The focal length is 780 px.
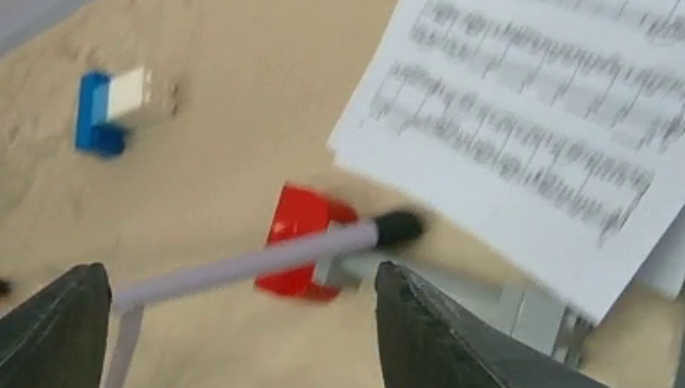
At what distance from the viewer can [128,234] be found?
0.57 m

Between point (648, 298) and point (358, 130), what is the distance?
18.5cm

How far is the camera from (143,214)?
0.56 meters

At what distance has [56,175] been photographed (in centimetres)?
64.0

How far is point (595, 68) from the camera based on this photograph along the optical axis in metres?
0.38

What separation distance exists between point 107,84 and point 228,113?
4.36 inches

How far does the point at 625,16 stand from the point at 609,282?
0.13m

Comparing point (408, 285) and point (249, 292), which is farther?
point (249, 292)

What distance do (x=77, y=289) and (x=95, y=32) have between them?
58.3cm

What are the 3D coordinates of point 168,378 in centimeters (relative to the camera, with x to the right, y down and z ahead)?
(-11.8, 12.4, 50.9)

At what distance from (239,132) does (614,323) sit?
27.0 cm

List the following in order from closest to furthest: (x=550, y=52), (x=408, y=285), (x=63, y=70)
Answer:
(x=408, y=285), (x=550, y=52), (x=63, y=70)

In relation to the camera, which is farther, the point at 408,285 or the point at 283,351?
the point at 283,351

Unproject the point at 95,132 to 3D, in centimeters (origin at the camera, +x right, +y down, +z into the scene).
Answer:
(-18.9, -4.7, 57.0)

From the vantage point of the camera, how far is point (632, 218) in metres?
0.34

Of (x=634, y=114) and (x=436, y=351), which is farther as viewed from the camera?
(x=634, y=114)

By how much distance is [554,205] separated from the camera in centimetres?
37.7

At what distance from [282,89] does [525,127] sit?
17.4 centimetres

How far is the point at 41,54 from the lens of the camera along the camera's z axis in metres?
0.70

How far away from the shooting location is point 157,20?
0.61 meters

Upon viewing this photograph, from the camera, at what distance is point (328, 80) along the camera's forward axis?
48.7cm

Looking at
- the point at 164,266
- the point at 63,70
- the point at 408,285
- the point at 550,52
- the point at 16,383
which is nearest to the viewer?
the point at 16,383

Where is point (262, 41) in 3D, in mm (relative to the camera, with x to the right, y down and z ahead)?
(-57, -105, 530)
